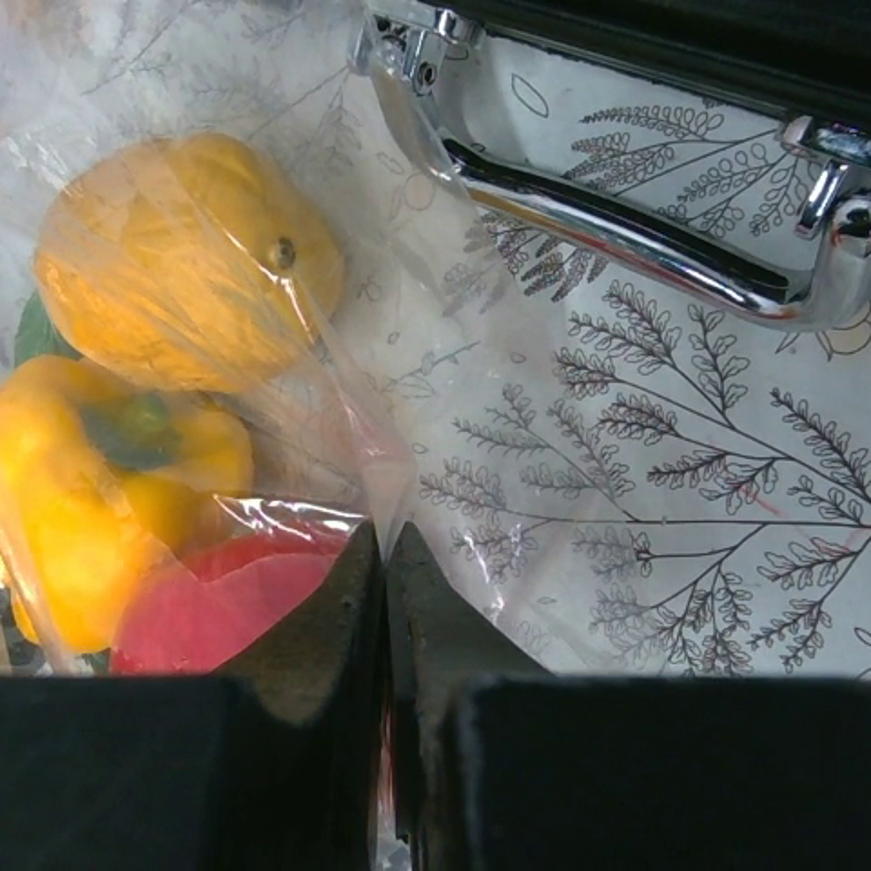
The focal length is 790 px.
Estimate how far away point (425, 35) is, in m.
0.149
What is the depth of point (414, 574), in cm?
11.4
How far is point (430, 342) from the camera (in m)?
0.201
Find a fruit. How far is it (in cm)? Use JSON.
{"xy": [189, 264], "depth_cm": 17.6}
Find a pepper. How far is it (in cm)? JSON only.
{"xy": [104, 461], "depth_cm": 19.0}
